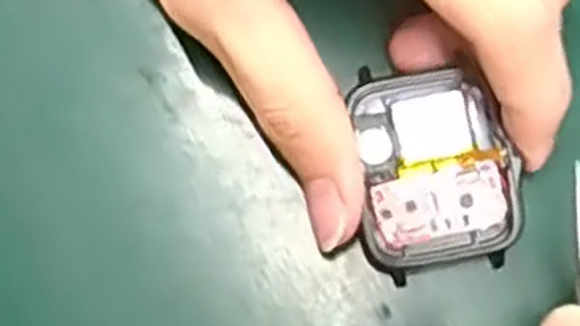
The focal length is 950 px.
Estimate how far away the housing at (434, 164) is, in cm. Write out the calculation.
Edges: (401, 74), (401, 287)
Real span: about 4.9 cm
Span in the image = 287 - 74 = 213 px
Depth = focal length * real span / span in the image = 950 * 4.9 / 213 = 21.9 cm
